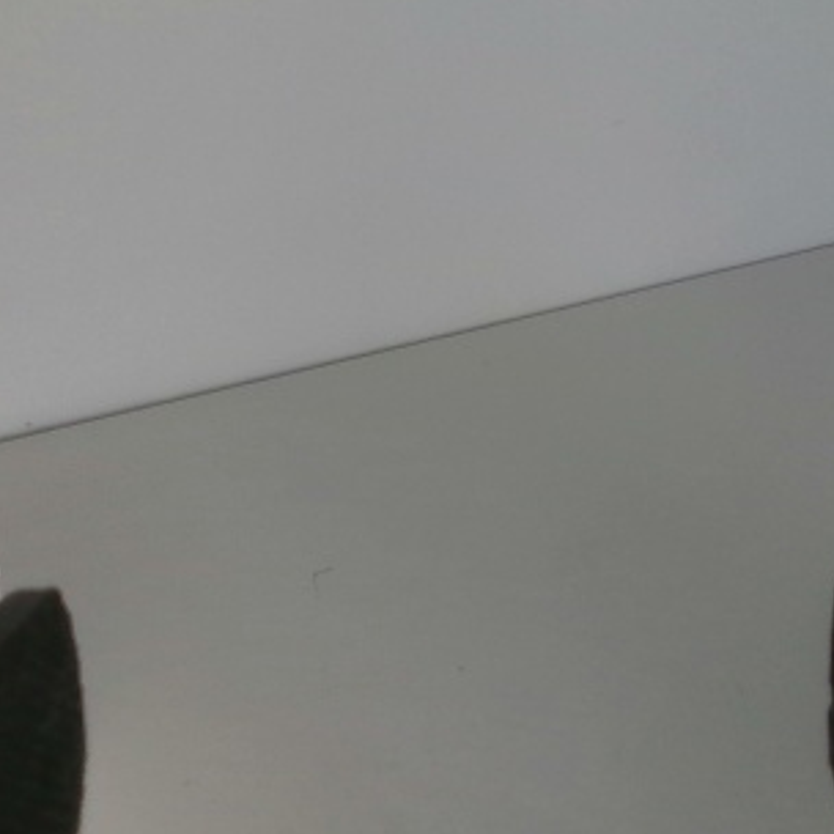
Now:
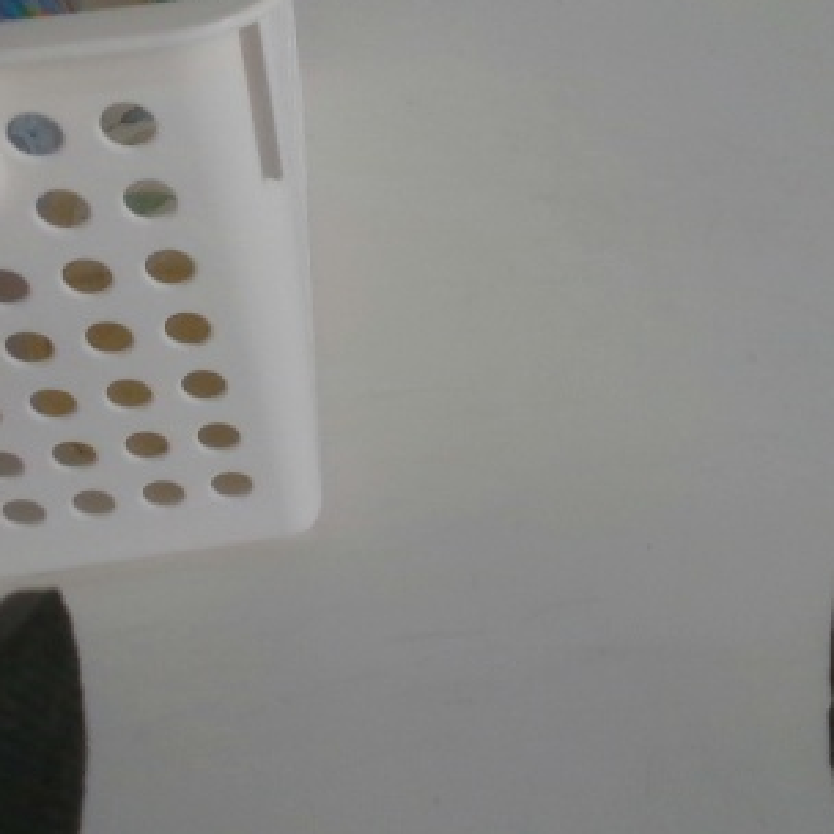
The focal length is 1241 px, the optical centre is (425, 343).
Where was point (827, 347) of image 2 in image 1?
out of view
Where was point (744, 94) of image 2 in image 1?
[512, 740]
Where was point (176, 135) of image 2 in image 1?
out of view
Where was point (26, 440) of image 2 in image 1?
out of view
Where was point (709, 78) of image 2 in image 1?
[479, 715]
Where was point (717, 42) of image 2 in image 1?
[483, 650]
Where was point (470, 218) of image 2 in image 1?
out of view
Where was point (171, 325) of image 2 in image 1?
out of view
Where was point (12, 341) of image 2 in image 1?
out of view
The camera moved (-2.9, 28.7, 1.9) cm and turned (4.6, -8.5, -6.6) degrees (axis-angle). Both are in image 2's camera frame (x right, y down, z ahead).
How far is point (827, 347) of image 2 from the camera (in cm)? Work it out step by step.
Match in image 1: out of view, so can't triangulate
Estimated depth: about 33.5 cm
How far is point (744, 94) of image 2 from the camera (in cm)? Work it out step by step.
Match in image 1: (512, 740)
Lens distortion: small
Without the rotation = (512, 740) rotated by (-4.6, 8.5, 6.6) degrees = (651, 881)
Shift in y = 881 - 94 = 787 px
Pixels from centre = 881 - 343 = 538 px
Depth = (focal length * move down - pixels from centre * move ahead) / shift = (1241 * 28.7 - 538 * 1.9) / 787 = (35616.7 - 1022.2) / 787 = 34594.5 / 787 = 44.0 cm
